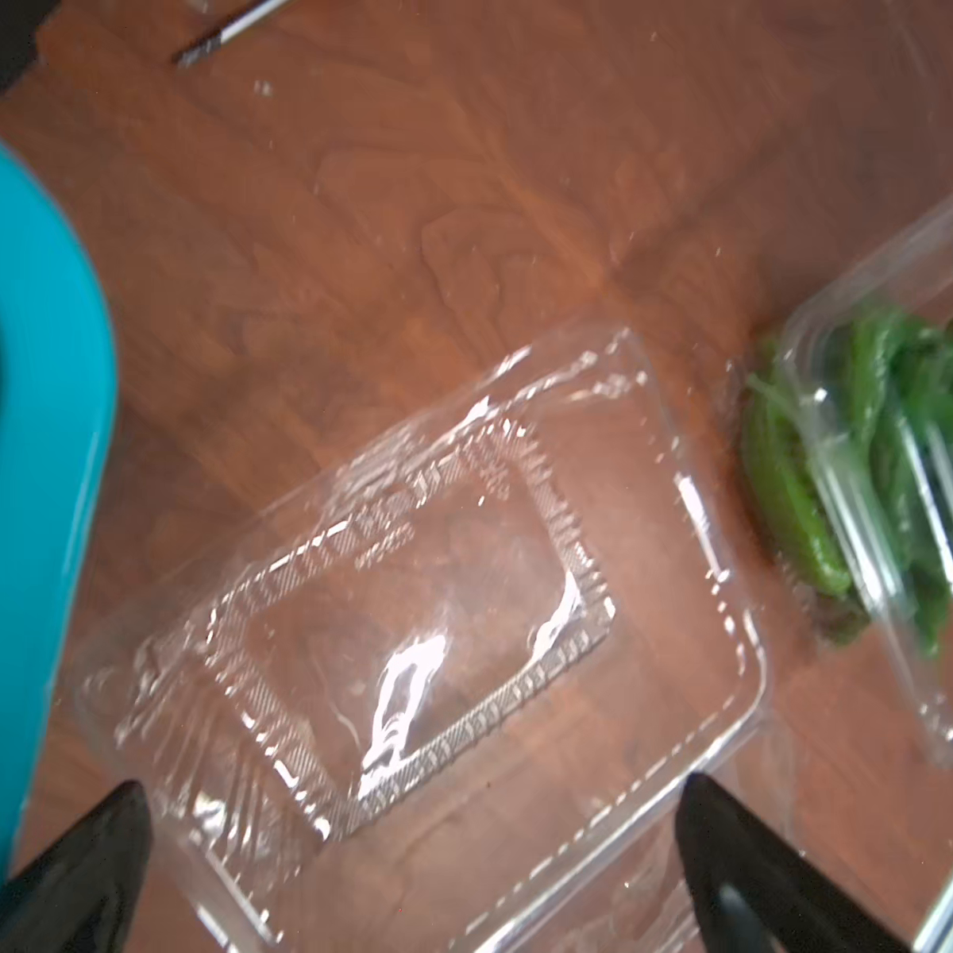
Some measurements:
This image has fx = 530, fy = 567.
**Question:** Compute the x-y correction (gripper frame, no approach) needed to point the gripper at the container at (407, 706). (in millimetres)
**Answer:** 6 millimetres left; 72 millimetres down

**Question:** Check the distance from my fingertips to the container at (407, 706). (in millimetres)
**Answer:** roughly 108 millimetres

